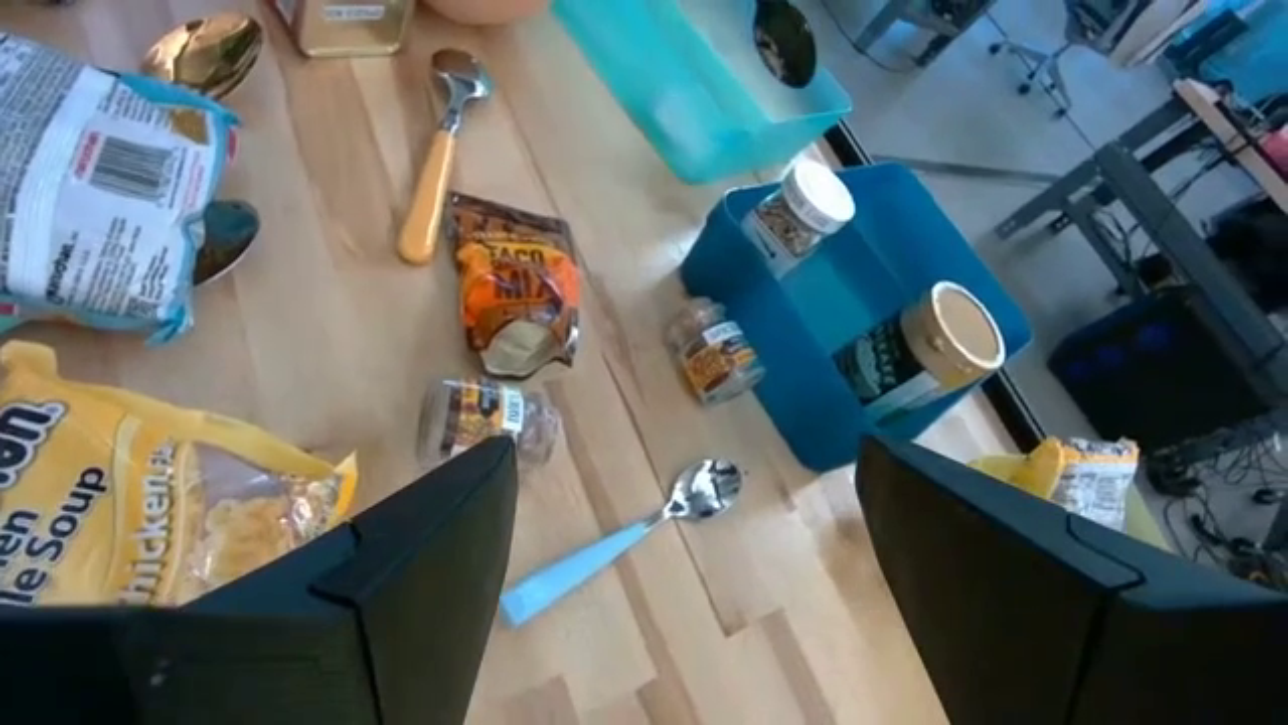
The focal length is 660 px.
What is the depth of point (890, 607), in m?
0.394
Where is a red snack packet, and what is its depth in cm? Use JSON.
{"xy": [512, 293], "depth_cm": 34.2}
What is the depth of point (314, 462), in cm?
25.1
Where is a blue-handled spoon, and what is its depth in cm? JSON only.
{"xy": [612, 544], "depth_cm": 31.7}
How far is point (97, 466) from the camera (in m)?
0.201
